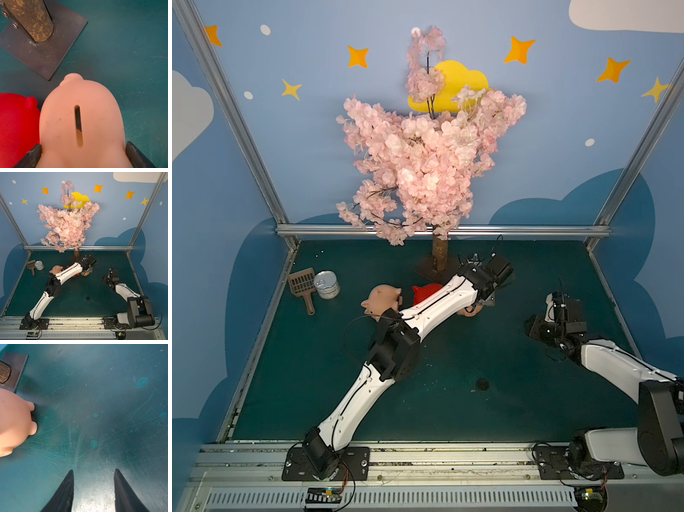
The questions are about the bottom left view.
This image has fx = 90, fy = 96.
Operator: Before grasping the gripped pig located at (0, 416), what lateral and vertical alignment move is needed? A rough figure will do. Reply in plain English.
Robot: Aligning the claw with the gripped pig located at (0, 416) in the gripper's own frame takes 14 cm left and 3 cm up.
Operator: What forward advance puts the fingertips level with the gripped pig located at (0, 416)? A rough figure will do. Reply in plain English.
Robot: The remaining forward travel before the fingers are even with the gripped pig located at (0, 416) is 7 cm.
